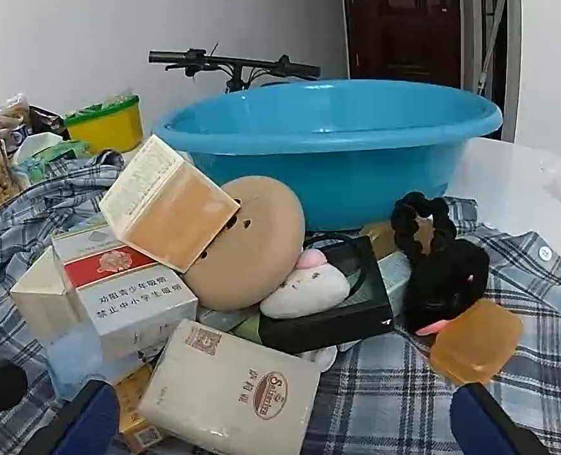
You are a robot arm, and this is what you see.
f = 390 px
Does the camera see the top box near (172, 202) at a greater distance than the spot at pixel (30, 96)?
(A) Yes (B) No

(B) No

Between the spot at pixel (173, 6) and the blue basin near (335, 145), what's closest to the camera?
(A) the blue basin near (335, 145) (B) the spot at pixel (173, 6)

(A) the blue basin near (335, 145)

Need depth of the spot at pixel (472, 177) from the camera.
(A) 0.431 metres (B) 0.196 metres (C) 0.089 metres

(A) 0.431 metres

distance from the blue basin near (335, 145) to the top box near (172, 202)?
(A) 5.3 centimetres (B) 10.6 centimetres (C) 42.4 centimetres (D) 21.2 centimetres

(B) 10.6 centimetres

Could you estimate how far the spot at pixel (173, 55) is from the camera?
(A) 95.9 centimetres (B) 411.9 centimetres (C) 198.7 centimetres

(A) 95.9 centimetres

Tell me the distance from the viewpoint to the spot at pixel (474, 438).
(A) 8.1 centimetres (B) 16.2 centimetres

(A) 8.1 centimetres

